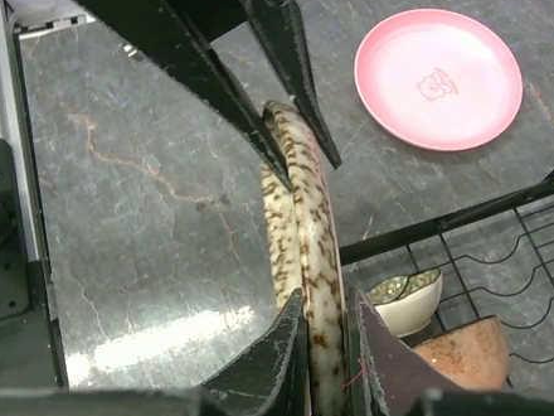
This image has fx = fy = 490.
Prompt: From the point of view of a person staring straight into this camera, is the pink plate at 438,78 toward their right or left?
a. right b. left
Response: b

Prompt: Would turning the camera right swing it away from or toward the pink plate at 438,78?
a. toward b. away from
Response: a

